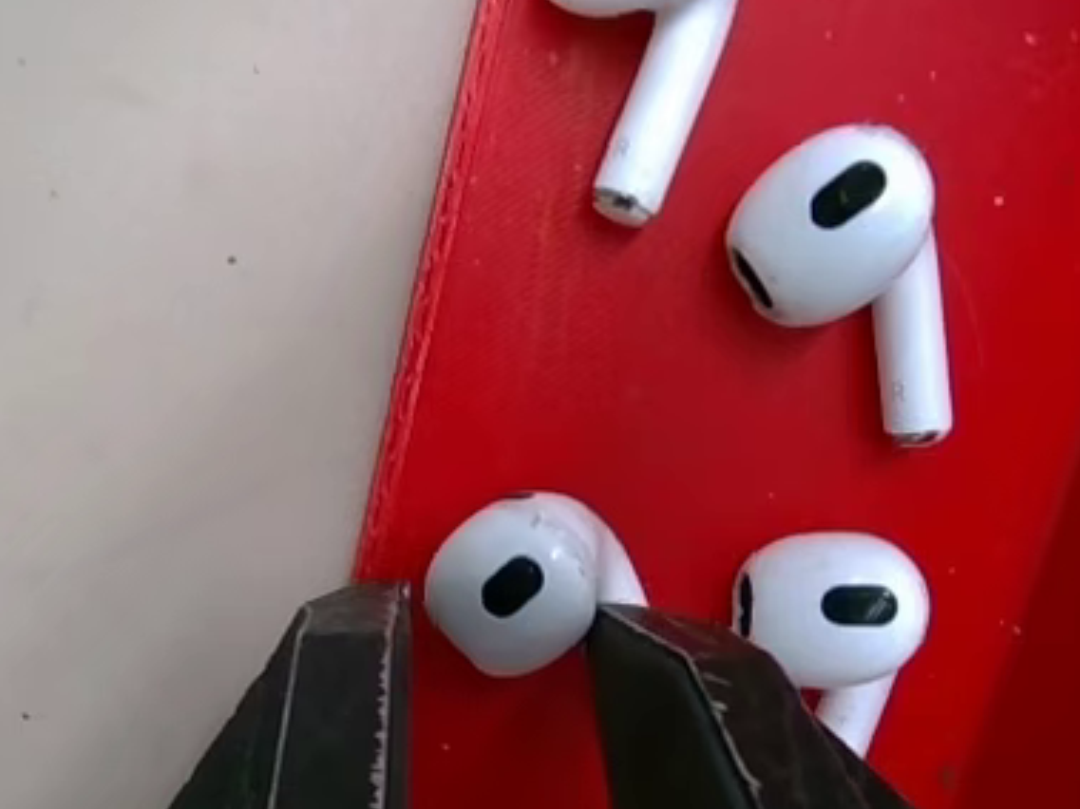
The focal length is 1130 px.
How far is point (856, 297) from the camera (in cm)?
9.8
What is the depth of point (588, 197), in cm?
10.1
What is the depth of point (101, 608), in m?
0.106
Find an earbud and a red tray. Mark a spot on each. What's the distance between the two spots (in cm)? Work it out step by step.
Earbud: at (830, 235), depth ≈ 9.4 cm
Red tray: at (668, 397), depth ≈ 10.6 cm
Offset across the image ≈ 1.7 cm
Depth offset = 10.6 - 9.4 = 1.2 cm
Distance = √(offset across the image² + depth offset²) = √(1.7² + 1.2²) = 2.1 cm
